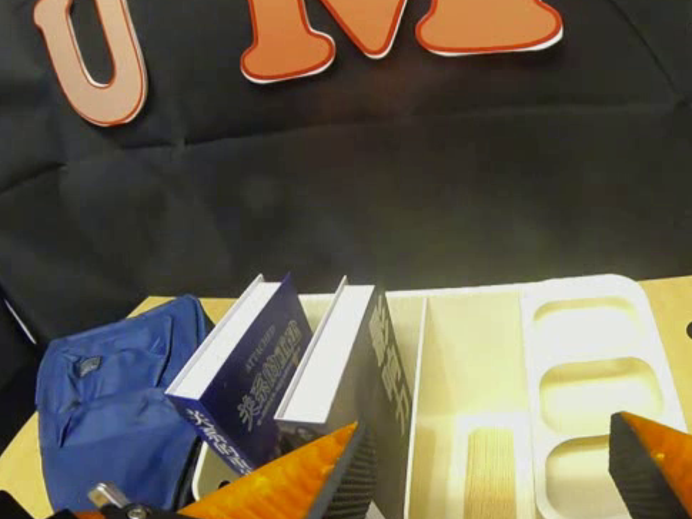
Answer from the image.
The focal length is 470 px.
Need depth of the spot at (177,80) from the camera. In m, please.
About 0.543 m from the camera.
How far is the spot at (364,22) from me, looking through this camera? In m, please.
About 0.423 m from the camera.
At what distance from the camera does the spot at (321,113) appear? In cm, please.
It's 52.2 cm away.
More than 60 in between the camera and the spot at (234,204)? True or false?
false
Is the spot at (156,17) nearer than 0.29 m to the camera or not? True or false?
false
